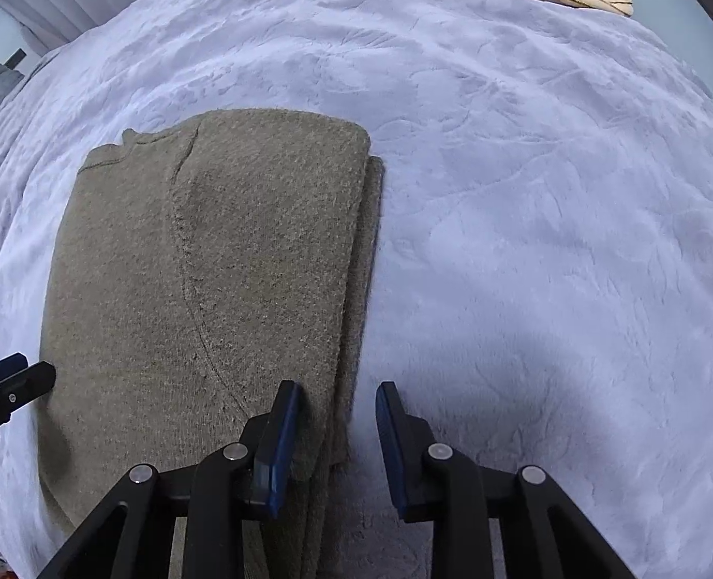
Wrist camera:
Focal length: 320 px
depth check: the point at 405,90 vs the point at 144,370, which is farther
the point at 405,90
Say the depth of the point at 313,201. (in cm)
about 12.9 cm
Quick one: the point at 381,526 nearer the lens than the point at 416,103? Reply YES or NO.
YES
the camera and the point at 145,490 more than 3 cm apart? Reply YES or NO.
YES
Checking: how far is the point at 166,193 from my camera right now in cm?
about 13.9 cm
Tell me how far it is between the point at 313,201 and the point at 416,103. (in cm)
about 9.3 cm
